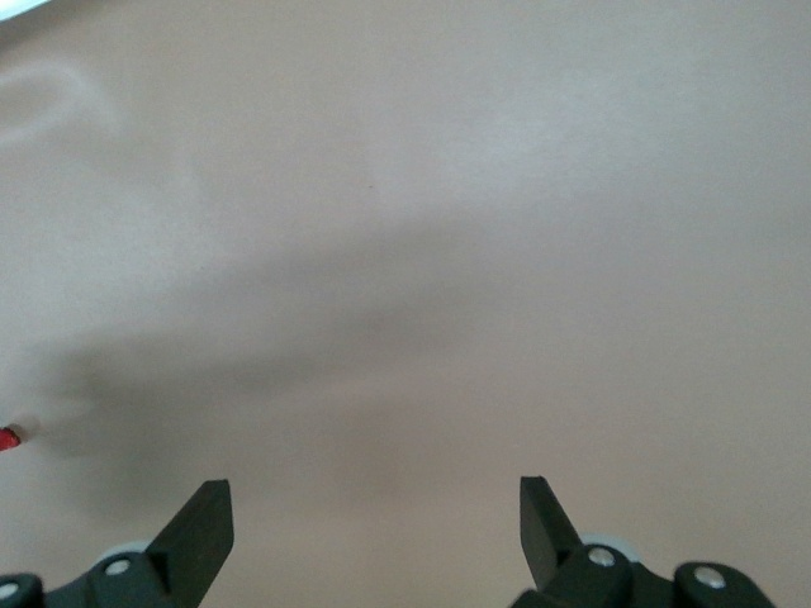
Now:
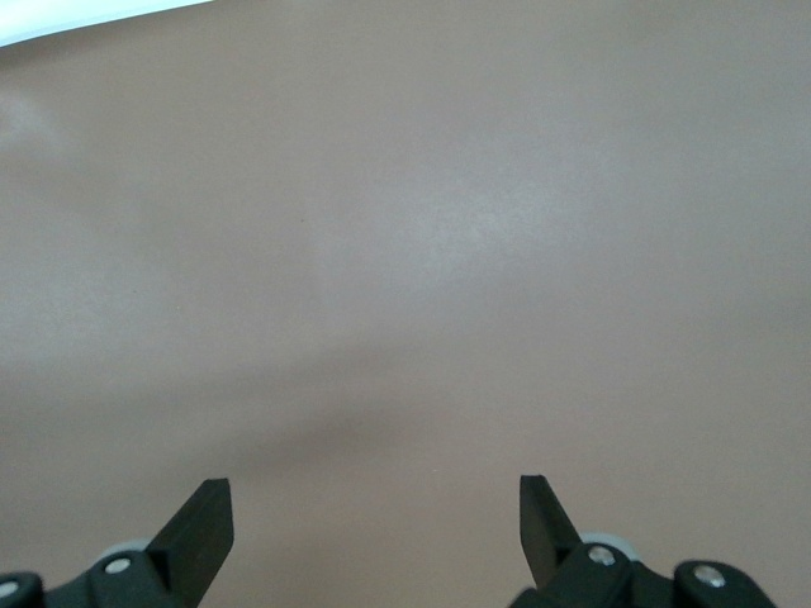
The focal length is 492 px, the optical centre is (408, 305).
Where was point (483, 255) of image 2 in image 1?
[578, 220]
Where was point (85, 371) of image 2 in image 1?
[167, 346]
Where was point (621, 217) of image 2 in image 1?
[751, 170]
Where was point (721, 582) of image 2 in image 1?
on the gripper
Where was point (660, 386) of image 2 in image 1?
[779, 365]
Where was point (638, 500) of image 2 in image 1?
[739, 482]
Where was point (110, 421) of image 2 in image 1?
[196, 393]
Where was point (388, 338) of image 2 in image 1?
[469, 313]
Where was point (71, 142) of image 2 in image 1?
[125, 110]
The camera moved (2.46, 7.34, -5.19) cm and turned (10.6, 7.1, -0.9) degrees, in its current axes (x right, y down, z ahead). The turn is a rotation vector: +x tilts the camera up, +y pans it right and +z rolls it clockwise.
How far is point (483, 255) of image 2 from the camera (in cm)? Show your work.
Match in image 1: (578, 220)
Lens distortion: small
With the camera's turn undone = (578, 220) rotated by (-10.6, -7.1, 0.9) degrees = (511, 315)
Shift in y = 315 − 255 = 60 px
Pixels from centre = 315 − 305 = 10 px
Depth = (focal length × move down − pixels from centre × move ahead) ÷ shift = (492 × 7.34 − 10 × (-5.19)) ÷ 60 = (3611.28 − (-51.9)) ÷ 60 = 3663.18 ÷ 60 = 61.1 cm
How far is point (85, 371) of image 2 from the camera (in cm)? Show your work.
Match in image 1: (167, 346)
Lens distortion: small
With the camera's turn undone = (167, 346) rotated by (-10.6, -7.1, 0.9) degrees = (74, 442)
Shift in y = 442 − 371 = 71 px
Pixels from centre = 442 − 305 = 137 px
Depth = (focal length × move down − pixels from centre × move ahead) ÷ shift = (492 × 7.34 − 137 × (-5.19)) ÷ 71 = (3611.28 − (-711.03)) ÷ 71 = 4322.31 ÷ 71 = 60.9 cm
